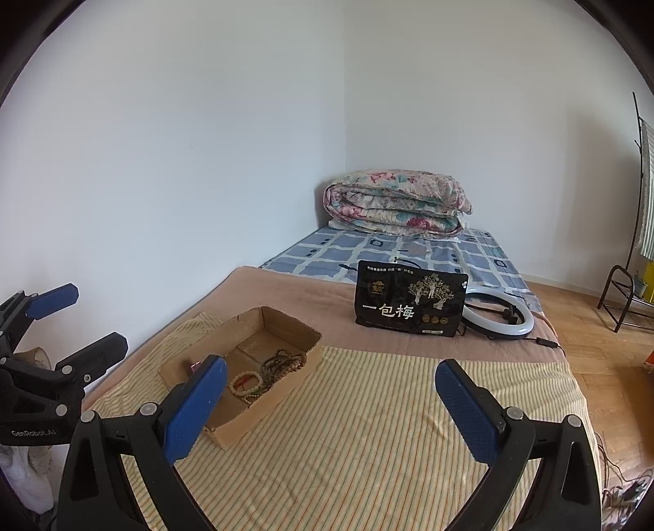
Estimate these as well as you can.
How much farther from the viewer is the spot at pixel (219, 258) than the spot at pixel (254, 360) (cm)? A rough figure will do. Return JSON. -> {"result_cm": 26}
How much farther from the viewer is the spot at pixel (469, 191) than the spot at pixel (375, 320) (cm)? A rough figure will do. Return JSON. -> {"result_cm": 83}
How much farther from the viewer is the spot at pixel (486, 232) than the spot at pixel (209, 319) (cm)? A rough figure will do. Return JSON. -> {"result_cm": 82}
